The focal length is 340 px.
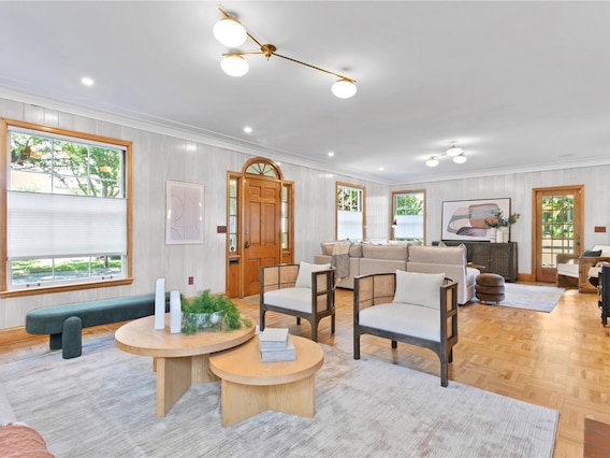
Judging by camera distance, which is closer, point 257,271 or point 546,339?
point 546,339

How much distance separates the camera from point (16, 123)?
11.6 ft

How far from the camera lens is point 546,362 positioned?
2981mm

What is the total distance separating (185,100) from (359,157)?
394 centimetres

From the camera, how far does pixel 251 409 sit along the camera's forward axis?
6.90ft

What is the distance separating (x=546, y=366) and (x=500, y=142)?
402 centimetres

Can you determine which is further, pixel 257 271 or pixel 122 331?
pixel 257 271

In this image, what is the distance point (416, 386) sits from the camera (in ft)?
8.27

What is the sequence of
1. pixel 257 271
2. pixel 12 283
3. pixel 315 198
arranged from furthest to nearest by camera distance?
pixel 315 198 > pixel 257 271 > pixel 12 283

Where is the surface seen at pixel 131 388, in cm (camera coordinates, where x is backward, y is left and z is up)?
(-246, 126, -116)

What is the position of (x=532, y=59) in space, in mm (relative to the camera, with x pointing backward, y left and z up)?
(-2961, -1957, 1457)

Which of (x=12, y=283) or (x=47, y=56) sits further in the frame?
(x=12, y=283)

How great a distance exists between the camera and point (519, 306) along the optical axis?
5168mm

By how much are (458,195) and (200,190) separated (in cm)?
655

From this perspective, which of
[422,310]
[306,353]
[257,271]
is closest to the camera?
[306,353]

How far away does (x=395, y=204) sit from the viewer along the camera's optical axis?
32.4ft

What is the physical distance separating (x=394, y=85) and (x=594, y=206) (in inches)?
243

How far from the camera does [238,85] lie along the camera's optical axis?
3.54 metres

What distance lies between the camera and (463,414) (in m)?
2.14

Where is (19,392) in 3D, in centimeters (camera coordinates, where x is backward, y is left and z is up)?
(-239, 202, -116)

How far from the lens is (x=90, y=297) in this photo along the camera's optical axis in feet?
13.5

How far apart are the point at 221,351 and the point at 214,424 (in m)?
0.44

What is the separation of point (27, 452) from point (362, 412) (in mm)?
1703
